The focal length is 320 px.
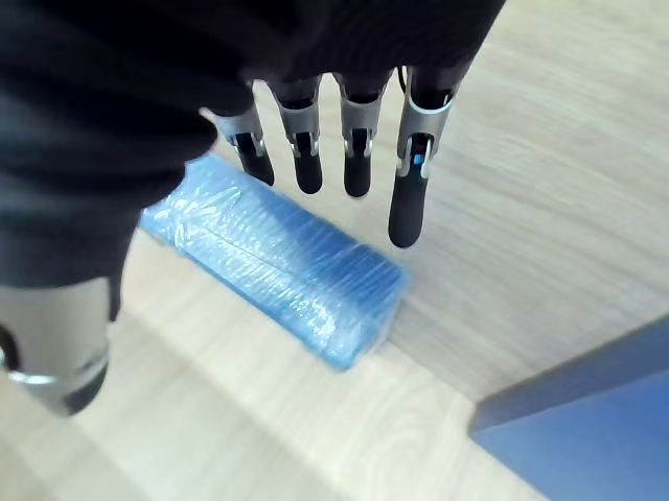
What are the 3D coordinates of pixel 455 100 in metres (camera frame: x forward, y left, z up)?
(0.148, -0.061, 0.076)

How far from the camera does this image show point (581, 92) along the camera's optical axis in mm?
121

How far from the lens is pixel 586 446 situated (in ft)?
0.626

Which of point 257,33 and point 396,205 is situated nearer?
point 257,33

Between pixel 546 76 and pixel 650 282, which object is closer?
pixel 546 76

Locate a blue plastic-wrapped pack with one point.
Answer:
(277,262)

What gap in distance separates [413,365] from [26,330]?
316 mm

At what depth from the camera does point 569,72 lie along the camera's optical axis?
0.392ft

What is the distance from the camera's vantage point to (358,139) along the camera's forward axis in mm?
153

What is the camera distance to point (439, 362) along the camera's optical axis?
0.981ft

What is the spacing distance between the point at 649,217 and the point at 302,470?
278 millimetres

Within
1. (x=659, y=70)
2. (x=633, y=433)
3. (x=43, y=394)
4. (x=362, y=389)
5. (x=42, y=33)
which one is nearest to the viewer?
(x=42, y=33)

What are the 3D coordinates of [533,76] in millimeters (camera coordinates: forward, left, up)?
(127, -84, 75)

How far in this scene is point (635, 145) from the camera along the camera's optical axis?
0.396 feet

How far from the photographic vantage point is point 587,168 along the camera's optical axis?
134mm

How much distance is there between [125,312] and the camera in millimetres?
316

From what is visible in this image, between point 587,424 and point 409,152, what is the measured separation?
18.7 cm

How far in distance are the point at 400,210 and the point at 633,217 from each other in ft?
0.329
